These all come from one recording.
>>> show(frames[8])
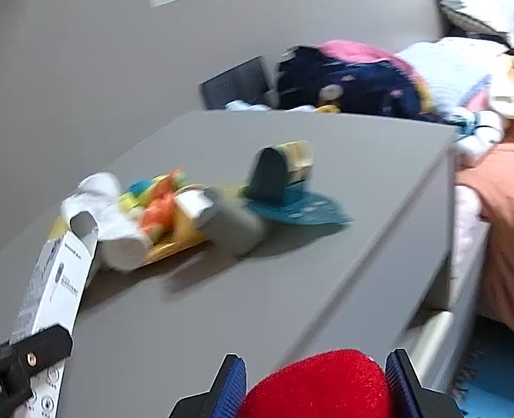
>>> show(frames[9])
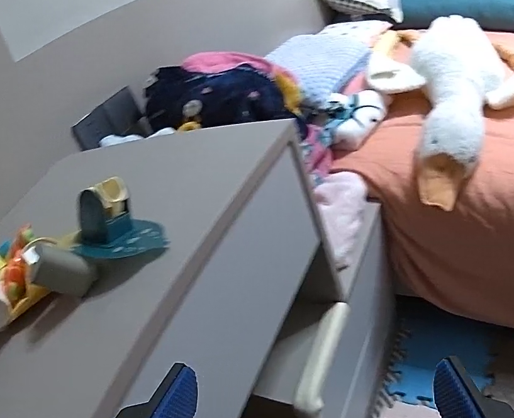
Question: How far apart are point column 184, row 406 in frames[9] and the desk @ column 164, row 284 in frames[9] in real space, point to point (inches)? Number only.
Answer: 7.0

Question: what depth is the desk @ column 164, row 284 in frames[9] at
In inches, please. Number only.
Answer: 10.9

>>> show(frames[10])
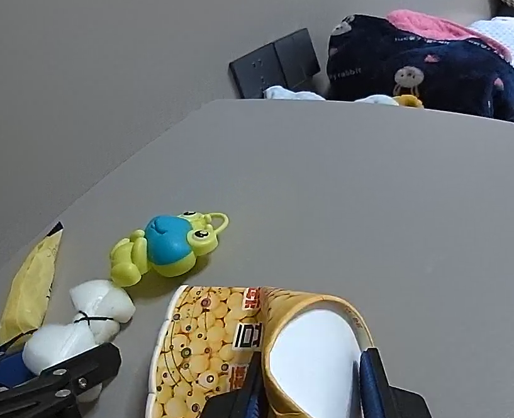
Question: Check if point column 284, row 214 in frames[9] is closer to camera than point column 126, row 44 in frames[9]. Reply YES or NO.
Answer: YES

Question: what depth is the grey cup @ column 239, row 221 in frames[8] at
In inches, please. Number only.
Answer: 11.2

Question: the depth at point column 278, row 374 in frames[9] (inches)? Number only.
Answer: 21.0

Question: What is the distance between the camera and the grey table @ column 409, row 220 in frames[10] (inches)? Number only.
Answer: 8.2

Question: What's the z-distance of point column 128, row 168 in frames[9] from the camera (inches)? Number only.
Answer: 19.1

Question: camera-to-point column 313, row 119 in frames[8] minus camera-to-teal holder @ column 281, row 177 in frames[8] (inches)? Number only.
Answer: 8.0

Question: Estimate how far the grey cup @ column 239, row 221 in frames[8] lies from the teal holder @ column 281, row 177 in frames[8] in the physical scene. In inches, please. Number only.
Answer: 2.0

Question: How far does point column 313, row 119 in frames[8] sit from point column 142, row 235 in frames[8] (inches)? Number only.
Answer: 11.7

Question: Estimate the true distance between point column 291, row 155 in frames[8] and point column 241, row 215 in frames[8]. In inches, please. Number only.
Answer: 2.4

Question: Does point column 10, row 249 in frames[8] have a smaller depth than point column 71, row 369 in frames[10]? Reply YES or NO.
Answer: NO

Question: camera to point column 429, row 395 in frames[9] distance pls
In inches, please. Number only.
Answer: 31.2

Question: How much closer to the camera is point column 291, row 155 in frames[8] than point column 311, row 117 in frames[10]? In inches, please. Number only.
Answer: 2.8

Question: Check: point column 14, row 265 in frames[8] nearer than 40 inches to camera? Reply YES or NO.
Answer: YES

